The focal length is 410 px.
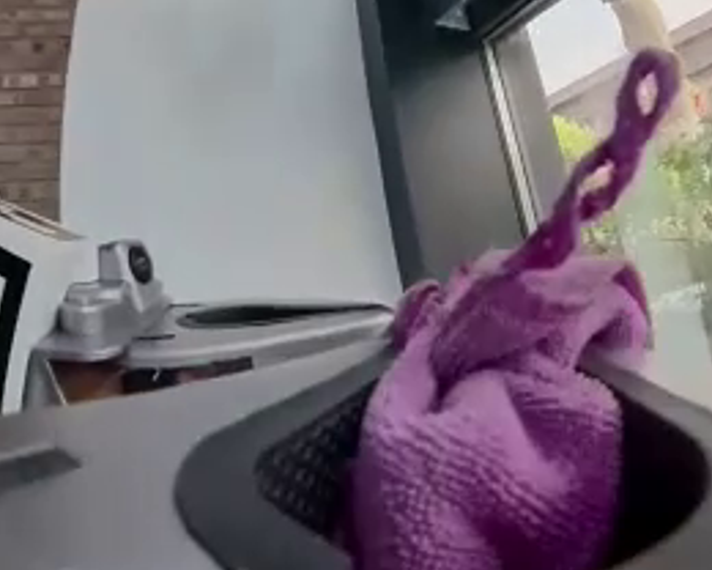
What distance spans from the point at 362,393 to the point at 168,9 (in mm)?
356

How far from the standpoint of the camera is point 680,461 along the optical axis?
56mm

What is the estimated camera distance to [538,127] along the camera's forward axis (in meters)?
0.339

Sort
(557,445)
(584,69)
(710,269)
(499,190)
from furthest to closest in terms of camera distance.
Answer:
(499,190) > (584,69) > (710,269) > (557,445)

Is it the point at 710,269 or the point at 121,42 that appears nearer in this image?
the point at 710,269

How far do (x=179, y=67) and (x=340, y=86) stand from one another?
13.5 centimetres

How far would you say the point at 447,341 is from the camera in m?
0.087

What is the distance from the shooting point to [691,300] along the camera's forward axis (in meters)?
0.256

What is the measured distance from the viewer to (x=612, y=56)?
0.800ft

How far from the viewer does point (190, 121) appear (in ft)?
1.024

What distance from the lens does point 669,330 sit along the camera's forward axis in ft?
0.925

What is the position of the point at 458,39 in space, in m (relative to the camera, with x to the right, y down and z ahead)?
(0.087, -0.226, 0.335)

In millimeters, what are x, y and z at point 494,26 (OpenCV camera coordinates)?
(120, -237, 319)

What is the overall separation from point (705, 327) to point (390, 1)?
38.2 cm

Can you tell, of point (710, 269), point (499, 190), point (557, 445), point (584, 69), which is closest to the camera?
point (557, 445)

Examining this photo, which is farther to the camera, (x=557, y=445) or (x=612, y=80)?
(x=612, y=80)

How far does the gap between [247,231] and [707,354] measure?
0.365m

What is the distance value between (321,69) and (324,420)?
12.92 inches

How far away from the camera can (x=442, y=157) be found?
0.326 m

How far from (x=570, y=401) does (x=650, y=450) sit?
0.66 inches

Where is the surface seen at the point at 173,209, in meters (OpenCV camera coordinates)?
(-0.136, -0.048, 0.315)

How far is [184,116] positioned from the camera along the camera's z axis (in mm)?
311
